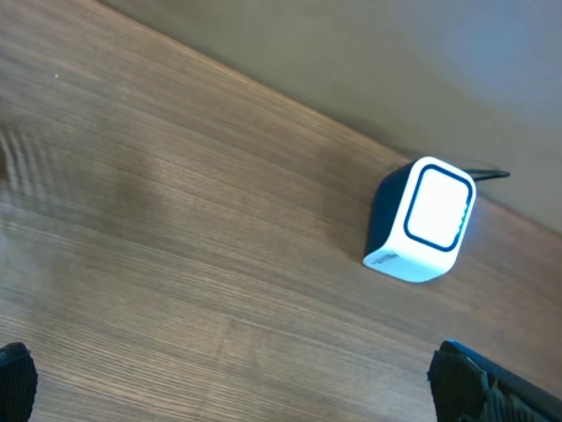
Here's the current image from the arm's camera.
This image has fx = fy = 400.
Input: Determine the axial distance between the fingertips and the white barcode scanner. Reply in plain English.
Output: The axial distance from the jaws to the white barcode scanner is 31.8 centimetres.
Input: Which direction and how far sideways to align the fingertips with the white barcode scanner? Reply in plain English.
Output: The lateral offset of the white barcode scanner from the gripper fingertips is 19.9 centimetres to the right.
